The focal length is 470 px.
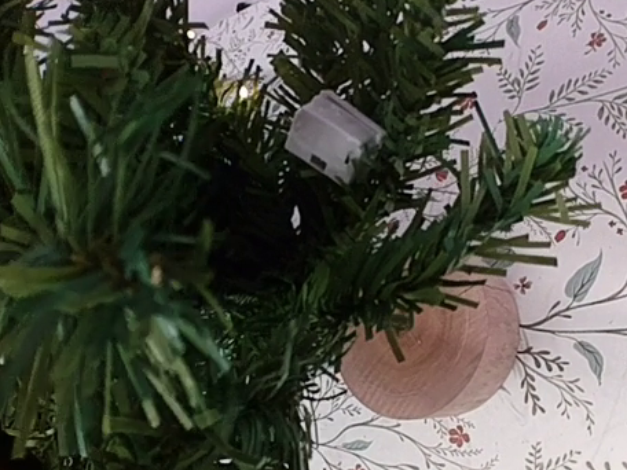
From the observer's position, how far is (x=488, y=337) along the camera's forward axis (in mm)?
227

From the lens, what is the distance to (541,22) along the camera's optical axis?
29.6 centimetres

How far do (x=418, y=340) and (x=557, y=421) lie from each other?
9.5cm

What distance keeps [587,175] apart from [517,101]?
0.078 meters

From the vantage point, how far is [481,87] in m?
0.321

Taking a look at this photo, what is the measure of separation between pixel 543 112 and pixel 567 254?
10.0 cm

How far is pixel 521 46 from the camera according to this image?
30.3cm

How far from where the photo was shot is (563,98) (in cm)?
27.1

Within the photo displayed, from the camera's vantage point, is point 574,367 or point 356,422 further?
point 356,422

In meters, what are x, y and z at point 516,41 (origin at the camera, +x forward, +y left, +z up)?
(0.308, -0.148, 0.147)

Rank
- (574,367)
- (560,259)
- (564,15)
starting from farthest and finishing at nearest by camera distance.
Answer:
(564,15) → (560,259) → (574,367)

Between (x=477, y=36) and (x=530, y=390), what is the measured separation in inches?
10.60

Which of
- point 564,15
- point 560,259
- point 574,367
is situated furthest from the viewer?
point 564,15

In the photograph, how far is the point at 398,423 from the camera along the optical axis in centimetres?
29.6

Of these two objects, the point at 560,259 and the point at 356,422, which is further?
the point at 356,422

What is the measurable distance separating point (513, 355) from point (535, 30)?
0.764ft

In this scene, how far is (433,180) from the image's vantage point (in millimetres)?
330

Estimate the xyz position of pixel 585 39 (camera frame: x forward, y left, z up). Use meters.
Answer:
(0.266, -0.183, 0.139)

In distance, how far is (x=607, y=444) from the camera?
0.197m

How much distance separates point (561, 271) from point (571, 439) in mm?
97

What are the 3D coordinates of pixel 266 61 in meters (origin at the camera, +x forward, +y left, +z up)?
(0.566, 0.062, 0.220)

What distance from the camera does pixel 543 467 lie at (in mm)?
217
